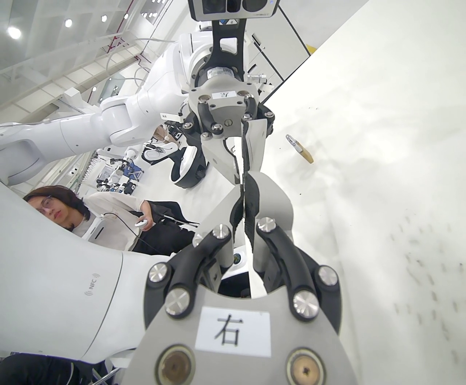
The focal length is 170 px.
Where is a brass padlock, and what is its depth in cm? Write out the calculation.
Pixel: (300, 149)
Edges: (286, 135), (313, 162)
Size in the image = √((313 - 286)² + (162 - 135)²) = 38 px
True size ≈ 7.1 cm
Distance from the camera = focal length × true size / size in the image = 170 × 7.1 / 38 = 31.8 cm
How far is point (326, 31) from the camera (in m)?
2.022
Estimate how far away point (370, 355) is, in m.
0.147
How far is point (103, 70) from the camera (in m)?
4.311
